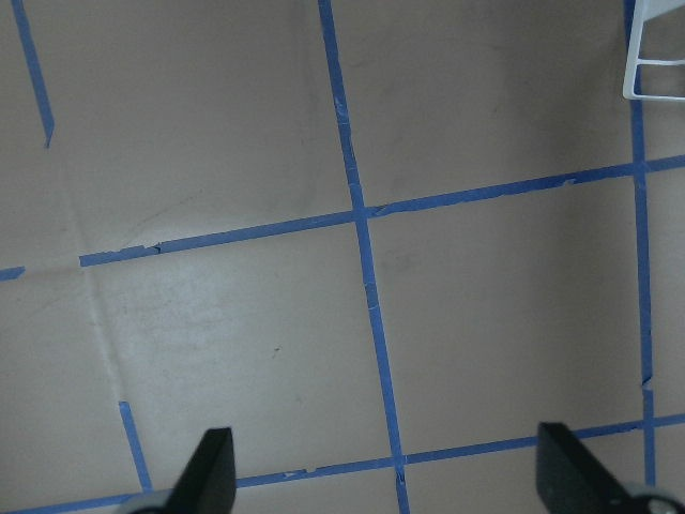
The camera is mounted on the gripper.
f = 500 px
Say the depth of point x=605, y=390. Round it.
46 cm
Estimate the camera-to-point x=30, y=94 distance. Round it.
41 cm
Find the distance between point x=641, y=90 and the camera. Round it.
41 cm
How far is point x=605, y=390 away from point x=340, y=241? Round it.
28 cm
